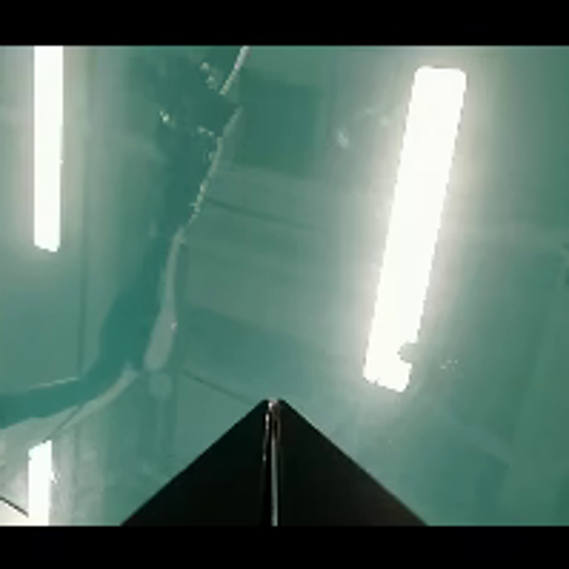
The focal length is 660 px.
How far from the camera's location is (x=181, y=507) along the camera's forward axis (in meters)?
0.11

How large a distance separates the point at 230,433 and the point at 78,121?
1.033ft

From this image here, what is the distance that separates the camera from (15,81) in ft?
1.38

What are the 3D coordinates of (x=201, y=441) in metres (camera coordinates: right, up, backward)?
(-0.052, -0.099, -0.405)

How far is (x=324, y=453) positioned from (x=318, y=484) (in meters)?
0.01

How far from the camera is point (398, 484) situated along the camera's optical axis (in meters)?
0.34

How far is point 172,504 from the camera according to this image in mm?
108

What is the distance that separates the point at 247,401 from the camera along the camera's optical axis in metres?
0.38

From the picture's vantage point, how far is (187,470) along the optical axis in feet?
0.40

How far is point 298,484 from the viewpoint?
11.7 centimetres

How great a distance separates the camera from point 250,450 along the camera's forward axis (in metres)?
0.13

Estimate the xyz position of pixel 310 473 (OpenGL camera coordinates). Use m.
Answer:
(0.005, -0.035, -0.121)

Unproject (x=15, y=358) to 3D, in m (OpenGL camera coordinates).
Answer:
(-0.204, -0.056, -0.484)

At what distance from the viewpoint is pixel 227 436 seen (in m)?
0.14
